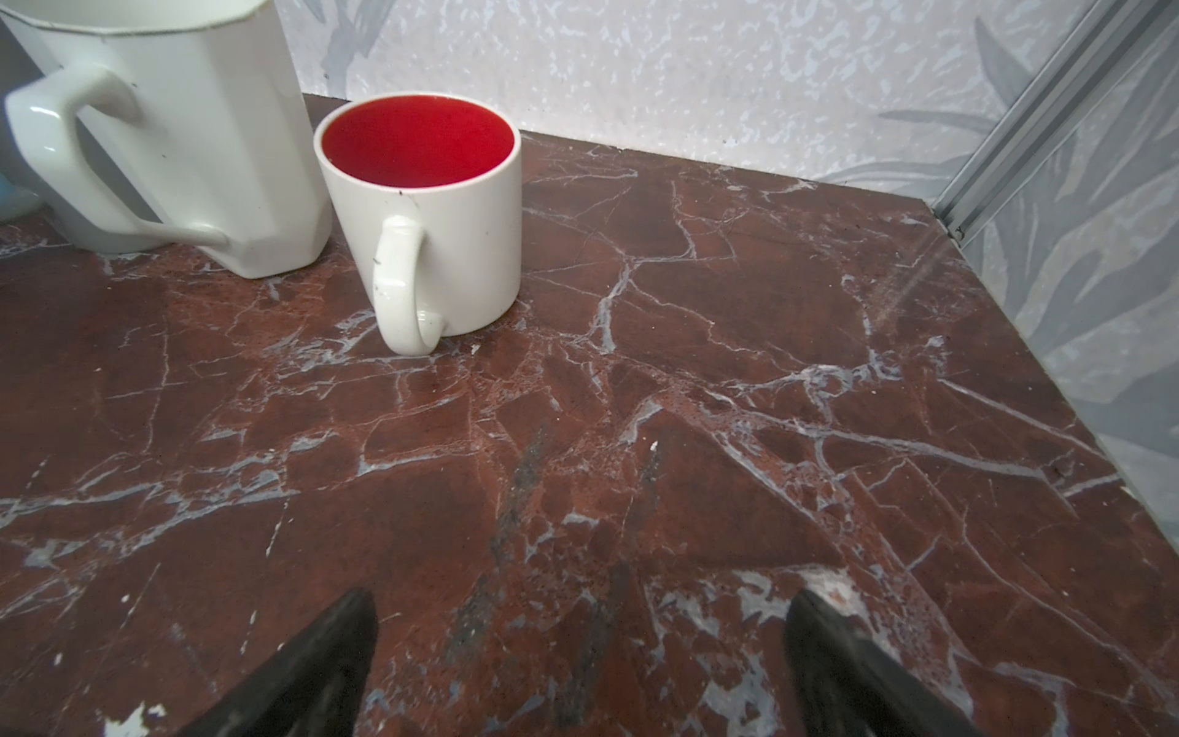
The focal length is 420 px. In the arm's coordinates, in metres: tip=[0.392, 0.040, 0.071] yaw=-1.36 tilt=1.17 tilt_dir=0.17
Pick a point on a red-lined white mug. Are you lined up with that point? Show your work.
Red-lined white mug: pixel (439, 217)
Going straight down, the gripper lands at: (551, 655)
Offset right in the picture: about -0.052 m
Offset up in the picture: about 0.128 m
Picture right, in the arm's axes = (cos(yaw), sin(yaw)) = (cos(-1.36), sin(-1.36)) = (0.209, -0.978)
Picture up, in the arm's axes = (-sin(yaw), cos(yaw)) = (0.978, 0.209)
Move = offset right * picture right + offset up * picture up = -0.052 * (0.209, -0.978) + 0.128 * (0.978, 0.209) = (0.114, 0.078) m
Target = tip + move = (0.392, 0.040) + (0.114, 0.078) = (0.506, 0.118) m
Distance to move = sqrt(0.114^2 + 0.078^2) = 0.138 m
Lined up (within 0.02 m)? 0.138 >= 0.02, so no
